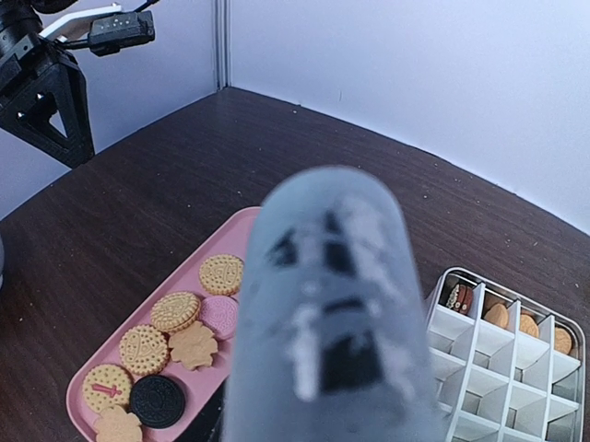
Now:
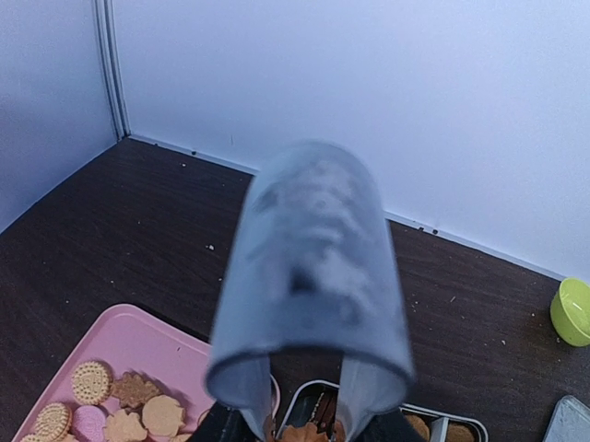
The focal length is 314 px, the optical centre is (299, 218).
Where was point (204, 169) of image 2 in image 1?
[314, 117]
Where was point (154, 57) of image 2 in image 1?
[272, 14]
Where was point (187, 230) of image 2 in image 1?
[310, 159]
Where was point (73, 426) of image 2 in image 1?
[200, 315]
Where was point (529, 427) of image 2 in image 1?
out of view
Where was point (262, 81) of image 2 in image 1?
[379, 45]
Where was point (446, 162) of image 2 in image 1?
[530, 131]
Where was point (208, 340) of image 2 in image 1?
hidden
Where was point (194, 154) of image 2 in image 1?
[299, 105]
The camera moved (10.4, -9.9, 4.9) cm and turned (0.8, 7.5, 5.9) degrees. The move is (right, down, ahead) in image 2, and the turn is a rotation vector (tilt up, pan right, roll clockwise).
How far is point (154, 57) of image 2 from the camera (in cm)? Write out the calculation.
Match in image 1: (272, 14)
Lens distortion: too large to triangulate
Estimated depth ≈ 49.7 cm
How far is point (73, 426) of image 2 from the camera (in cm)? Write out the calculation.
Match in image 1: (200, 315)
Lens distortion: too large to triangulate
Estimated depth ≈ 19.9 cm
